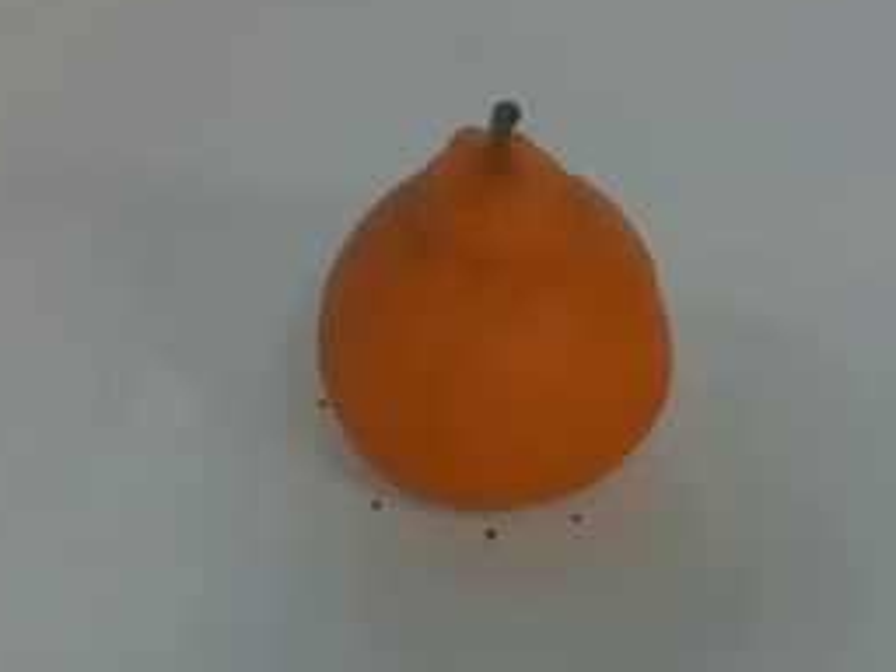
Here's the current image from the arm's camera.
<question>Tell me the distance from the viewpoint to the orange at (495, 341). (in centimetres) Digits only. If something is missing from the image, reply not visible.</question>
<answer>44.3</answer>
